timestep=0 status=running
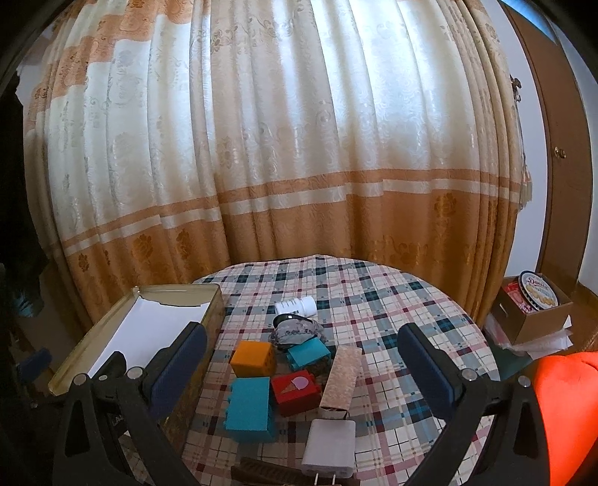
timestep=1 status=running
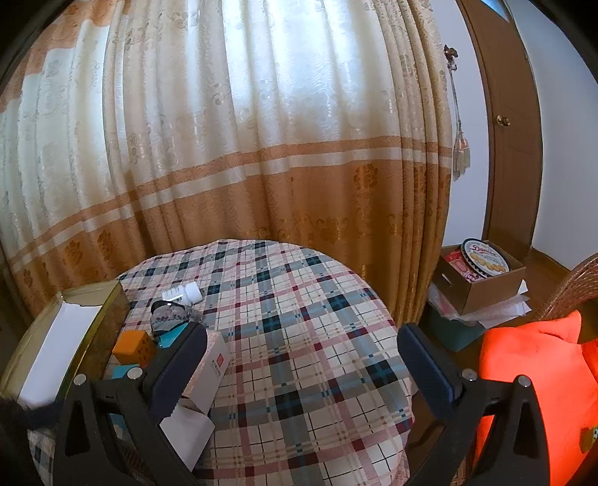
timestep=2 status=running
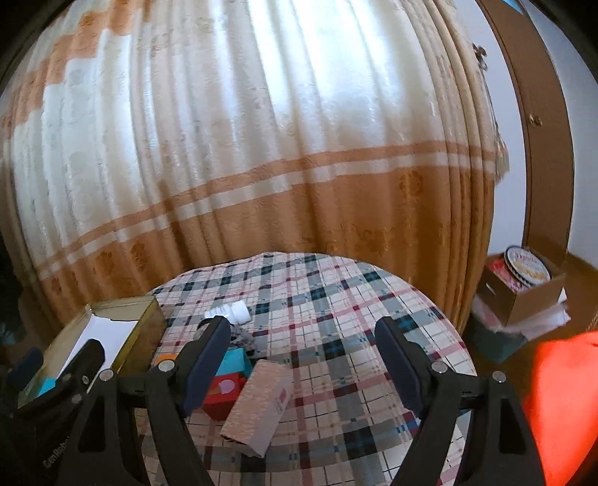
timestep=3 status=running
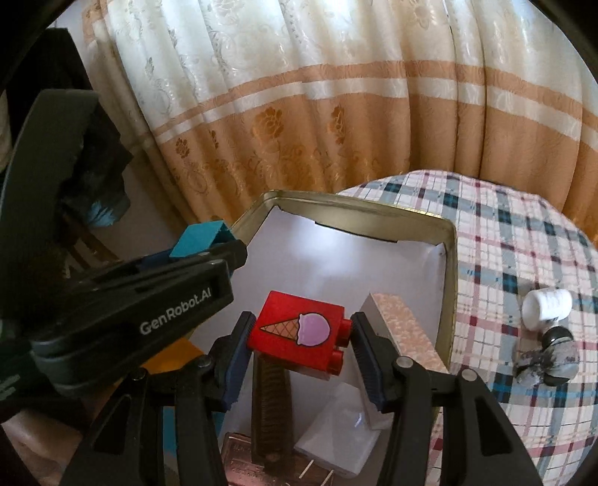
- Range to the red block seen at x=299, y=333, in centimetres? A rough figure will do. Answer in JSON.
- {"value_cm": 10}
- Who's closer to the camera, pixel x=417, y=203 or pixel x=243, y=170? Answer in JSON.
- {"value": "pixel x=417, y=203"}
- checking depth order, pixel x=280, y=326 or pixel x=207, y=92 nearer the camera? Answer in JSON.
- {"value": "pixel x=280, y=326"}
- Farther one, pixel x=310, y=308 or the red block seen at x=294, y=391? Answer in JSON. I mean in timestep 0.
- {"value": "pixel x=310, y=308"}
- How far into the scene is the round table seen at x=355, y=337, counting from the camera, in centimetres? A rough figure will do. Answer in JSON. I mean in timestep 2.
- {"value_cm": 23}
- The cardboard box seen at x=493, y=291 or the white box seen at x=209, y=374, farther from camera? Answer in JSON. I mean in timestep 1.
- {"value": "cardboard box"}
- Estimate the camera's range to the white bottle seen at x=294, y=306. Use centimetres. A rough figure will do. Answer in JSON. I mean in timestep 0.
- {"value_cm": 32}
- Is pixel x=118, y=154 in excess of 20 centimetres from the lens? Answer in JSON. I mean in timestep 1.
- {"value": true}
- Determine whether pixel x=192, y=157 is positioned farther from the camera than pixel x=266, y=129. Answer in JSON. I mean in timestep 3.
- {"value": true}
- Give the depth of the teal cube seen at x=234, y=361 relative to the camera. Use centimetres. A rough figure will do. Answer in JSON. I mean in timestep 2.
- {"value_cm": 19}
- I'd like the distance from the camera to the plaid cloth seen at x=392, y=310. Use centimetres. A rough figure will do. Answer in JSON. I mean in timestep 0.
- {"value_cm": 32}
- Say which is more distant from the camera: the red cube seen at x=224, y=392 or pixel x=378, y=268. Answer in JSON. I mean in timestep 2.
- {"value": "pixel x=378, y=268"}
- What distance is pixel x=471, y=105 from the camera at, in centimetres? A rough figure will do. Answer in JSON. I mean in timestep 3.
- {"value_cm": 22}
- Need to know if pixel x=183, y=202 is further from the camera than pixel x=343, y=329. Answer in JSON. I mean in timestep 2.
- {"value": true}
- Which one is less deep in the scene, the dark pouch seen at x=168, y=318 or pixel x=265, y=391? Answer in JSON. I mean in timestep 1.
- {"value": "pixel x=265, y=391"}
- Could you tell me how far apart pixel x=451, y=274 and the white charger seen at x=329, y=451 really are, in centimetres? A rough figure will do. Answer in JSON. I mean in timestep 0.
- {"value_cm": 71}
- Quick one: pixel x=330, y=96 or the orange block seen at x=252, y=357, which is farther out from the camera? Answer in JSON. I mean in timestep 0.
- {"value": "pixel x=330, y=96"}
